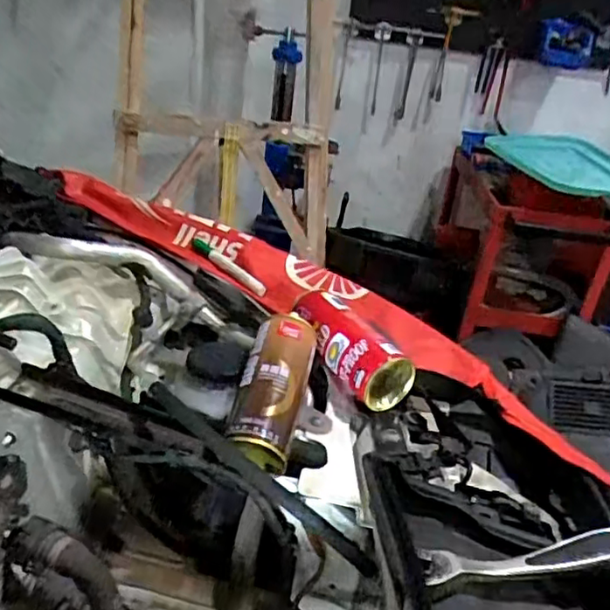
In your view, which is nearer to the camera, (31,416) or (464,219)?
(31,416)

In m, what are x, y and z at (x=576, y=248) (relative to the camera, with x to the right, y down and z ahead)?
(0.810, -0.168, 1.868)

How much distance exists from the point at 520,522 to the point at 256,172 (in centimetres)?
151.9

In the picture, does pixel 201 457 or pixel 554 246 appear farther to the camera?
pixel 554 246

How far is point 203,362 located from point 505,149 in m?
1.645

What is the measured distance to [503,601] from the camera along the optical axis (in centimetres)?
49.2

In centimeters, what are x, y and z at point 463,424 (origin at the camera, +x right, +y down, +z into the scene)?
(18.9, 14.2, 74.1)

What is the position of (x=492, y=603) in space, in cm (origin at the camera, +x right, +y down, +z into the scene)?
(14.5, 23.2, 48.2)

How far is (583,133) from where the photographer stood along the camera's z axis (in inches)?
91.99

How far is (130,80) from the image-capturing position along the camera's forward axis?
5.445 ft

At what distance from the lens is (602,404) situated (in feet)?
6.099

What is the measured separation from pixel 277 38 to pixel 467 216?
97.9 cm

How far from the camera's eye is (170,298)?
2.603ft

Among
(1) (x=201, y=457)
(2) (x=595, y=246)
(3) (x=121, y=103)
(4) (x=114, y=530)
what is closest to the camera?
(1) (x=201, y=457)

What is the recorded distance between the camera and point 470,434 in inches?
28.79

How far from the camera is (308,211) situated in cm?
205.7

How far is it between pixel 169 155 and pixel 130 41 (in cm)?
46.6

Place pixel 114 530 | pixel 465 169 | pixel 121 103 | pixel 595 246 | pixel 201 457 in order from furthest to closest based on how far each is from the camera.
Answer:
pixel 465 169 → pixel 595 246 → pixel 121 103 → pixel 114 530 → pixel 201 457

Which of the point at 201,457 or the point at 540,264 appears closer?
the point at 201,457

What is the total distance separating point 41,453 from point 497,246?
1.585 meters

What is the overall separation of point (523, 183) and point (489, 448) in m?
1.257

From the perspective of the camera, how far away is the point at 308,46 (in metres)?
1.829

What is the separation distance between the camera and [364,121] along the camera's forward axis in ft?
7.661
